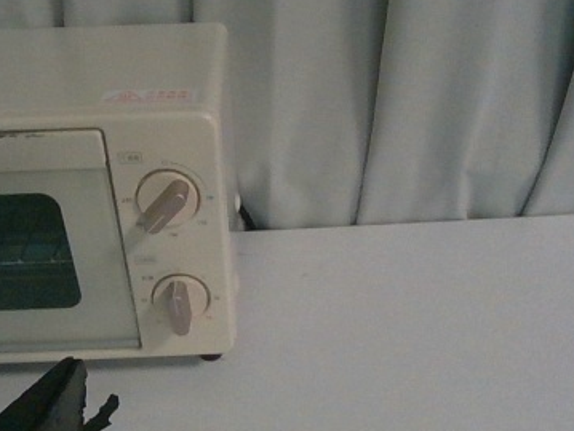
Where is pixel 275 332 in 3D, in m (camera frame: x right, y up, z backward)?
(-0.009, -0.091, -0.491)

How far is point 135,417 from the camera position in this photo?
41.2 cm

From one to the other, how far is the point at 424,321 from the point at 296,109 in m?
0.208

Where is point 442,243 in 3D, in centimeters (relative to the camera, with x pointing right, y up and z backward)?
(14.8, -2.7, -61.5)

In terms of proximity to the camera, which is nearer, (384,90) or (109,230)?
(109,230)

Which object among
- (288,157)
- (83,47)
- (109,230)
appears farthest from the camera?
(288,157)

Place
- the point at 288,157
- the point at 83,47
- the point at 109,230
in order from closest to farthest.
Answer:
the point at 109,230, the point at 83,47, the point at 288,157

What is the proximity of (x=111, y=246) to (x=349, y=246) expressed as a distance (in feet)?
0.922

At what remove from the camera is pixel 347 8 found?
51.1 cm

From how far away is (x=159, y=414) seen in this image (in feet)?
1.364

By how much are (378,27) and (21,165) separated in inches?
12.25

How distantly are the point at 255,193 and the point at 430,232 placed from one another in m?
0.178

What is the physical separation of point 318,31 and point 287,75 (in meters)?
0.045

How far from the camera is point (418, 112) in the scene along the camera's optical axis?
1.818 feet

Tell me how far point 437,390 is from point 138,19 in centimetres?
36.2

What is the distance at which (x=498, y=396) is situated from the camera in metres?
0.439

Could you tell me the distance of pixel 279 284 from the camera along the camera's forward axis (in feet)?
1.803

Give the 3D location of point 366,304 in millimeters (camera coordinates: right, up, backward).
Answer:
(66, -73, -530)

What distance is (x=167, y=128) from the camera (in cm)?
34.3

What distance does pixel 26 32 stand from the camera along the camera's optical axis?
49.5cm

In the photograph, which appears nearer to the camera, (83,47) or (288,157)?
(83,47)

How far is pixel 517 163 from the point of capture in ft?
1.994
